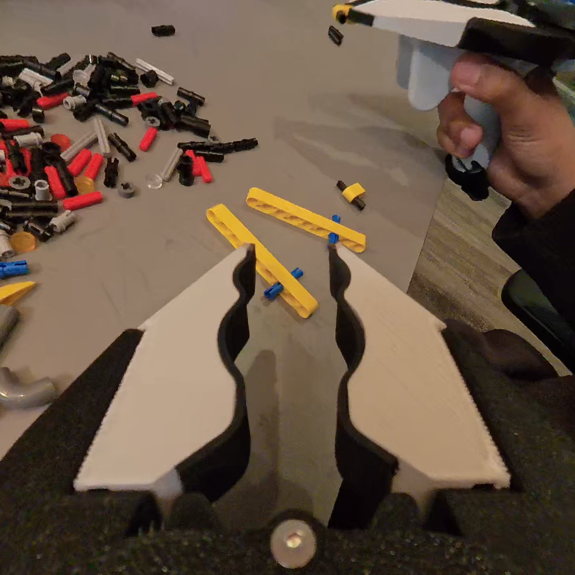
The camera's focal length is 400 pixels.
Q1. I need to know if the spot at pixel (326, 466) is closer than 9 cm to the camera.
A) Yes B) No
A1. B

Q2. Would you say the spot at pixel (285, 364) sits under 30 cm away from the camera?
A) No B) Yes
A2. B

Q3. Which one's nearer, the spot at pixel (81, 269) or the spot at pixel (522, 377)?
A) the spot at pixel (81, 269) B) the spot at pixel (522, 377)
A3. A

Q4. Is the spot at pixel (199, 162) set back farther from the camera than the spot at pixel (130, 313)?
A) Yes B) No
A4. A

Q5. Between the spot at pixel (326, 466) and the spot at pixel (81, 269), how far is it?
A) 3.2 cm B) 12.5 cm C) 1.6 cm D) 6.3 cm
A5. B

Q6. Find the real distance, not the image one, between the spot at pixel (285, 364) and the spot at pixel (522, 377).
A) 16.7 cm B) 24.6 cm
A6. B

Q7. Please determine how far apart the spot at pixel (130, 313) and the spot at pixel (199, 162) are.
A) 5.1 cm B) 9.4 cm
A7. B

